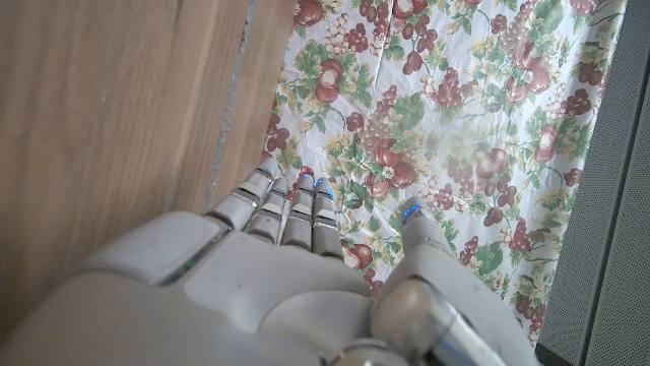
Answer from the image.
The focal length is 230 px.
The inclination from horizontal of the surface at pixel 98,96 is 0°.
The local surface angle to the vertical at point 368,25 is 3°.
